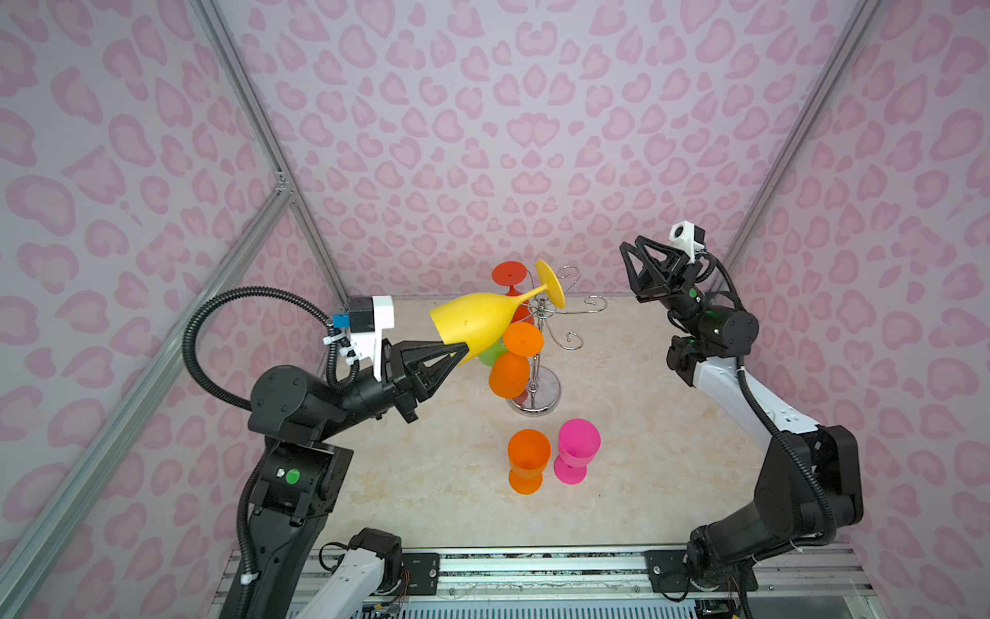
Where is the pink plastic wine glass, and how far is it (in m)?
(578, 439), 0.761 m
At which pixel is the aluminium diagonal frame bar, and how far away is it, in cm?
(96, 444), 51.0 cm
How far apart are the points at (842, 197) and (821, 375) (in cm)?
37.8
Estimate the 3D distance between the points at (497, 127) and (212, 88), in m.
0.556
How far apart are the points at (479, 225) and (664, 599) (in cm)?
93.7
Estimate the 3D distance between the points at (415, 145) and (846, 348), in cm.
103.6
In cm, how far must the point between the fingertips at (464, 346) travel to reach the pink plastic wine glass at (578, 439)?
38.9
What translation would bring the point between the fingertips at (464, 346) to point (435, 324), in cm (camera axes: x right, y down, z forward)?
-3.4, -2.7, -1.0
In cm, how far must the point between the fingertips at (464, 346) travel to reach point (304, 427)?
19.5
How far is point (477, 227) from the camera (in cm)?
107.7
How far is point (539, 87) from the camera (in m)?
0.824
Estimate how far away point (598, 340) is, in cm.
112.2
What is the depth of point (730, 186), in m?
0.983
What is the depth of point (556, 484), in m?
0.863
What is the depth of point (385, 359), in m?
0.455
